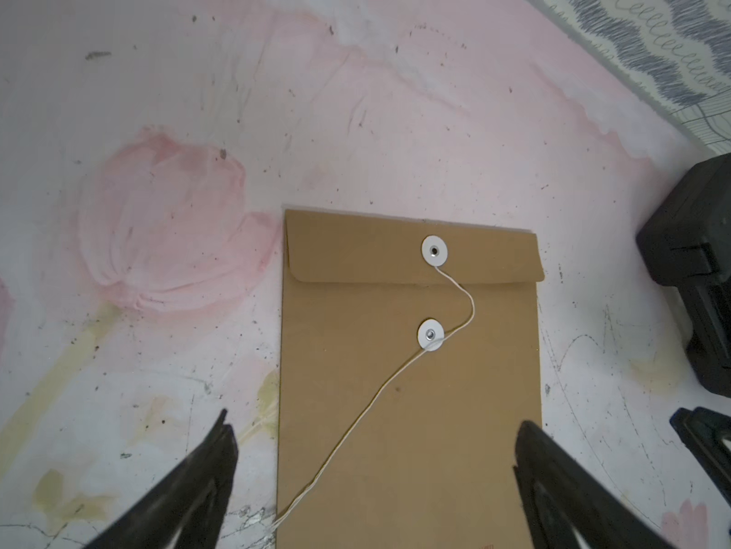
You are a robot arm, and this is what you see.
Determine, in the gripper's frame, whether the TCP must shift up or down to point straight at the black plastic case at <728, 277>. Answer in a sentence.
To aim directly at the black plastic case at <728, 277>, the end effector must shift, in its own frame, down.
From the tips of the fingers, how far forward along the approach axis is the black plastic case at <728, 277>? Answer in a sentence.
For the fingertips to be even with the black plastic case at <728, 277>, the arm must advance 22.0cm.
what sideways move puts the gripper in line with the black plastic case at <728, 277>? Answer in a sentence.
Measured left/right from the fingertips, the black plastic case at <728, 277> sits 36.9cm to the right.
